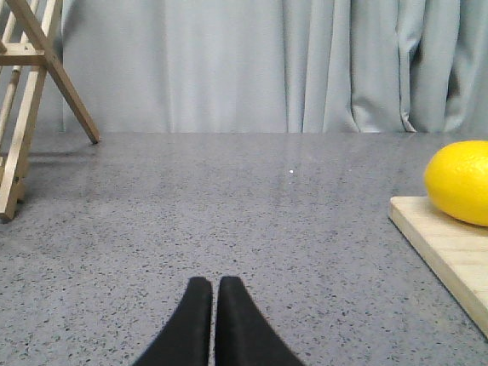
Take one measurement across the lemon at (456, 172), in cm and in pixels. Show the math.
Physical span ~ 6.0 cm
Edge pixels: (456, 142), (456, 219)
Span in the image = 219 - 142 = 77 px
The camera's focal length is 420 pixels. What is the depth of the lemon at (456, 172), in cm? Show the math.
Distance = focal length * physical span / span in the image = 420 * 6.0 / 77 = 32.7 cm
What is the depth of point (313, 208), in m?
0.411
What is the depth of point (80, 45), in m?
0.648
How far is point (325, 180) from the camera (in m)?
0.487
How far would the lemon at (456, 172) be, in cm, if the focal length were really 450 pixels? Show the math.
Distance = focal length * physical span / span in the image = 450 * 6.0 / 77 = 35.1 cm
